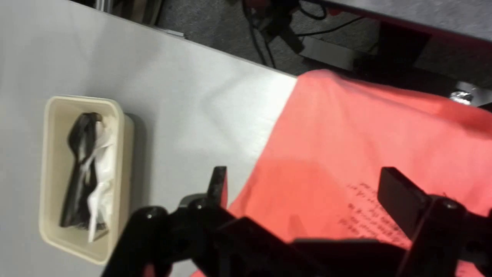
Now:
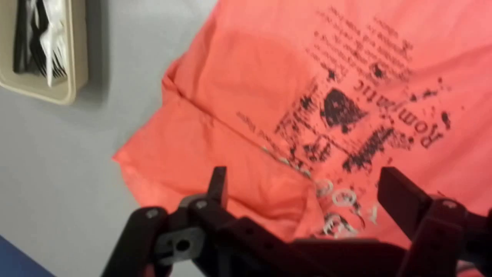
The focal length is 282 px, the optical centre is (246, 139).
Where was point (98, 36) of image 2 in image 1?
[140, 194]
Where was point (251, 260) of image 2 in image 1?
on the gripper
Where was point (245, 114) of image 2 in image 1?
out of view
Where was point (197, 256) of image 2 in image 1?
on the gripper
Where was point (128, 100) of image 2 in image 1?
hidden
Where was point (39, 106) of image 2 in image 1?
[76, 255]
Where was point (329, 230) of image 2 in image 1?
out of view
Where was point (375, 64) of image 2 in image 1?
hidden
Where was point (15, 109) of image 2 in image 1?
[53, 257]
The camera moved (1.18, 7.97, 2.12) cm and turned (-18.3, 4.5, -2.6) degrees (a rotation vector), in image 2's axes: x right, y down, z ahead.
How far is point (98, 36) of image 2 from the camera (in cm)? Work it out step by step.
Same point in image 1: (140, 194)
Lens distortion: small
Corrected for the turn = (140, 194) rotated by (18.3, -4.5, 2.6) degrees = (114, 98)
Shift in y = 98 - 36 = 62 px
Pixels from centre = 98 - 139 = -41 px
Depth = (focal length * move down - pixels from centre * move ahead) / shift = (282 * 7.97 - (-41) * 2.12) / 62 = (2247.54 - (-86.92)) / 62 = 2334.46 / 62 = 37.7 cm
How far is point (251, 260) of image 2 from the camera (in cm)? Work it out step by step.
Same point in image 1: it moves with the camera, so can't triangulate
Depth by eye ~ 8.1 cm
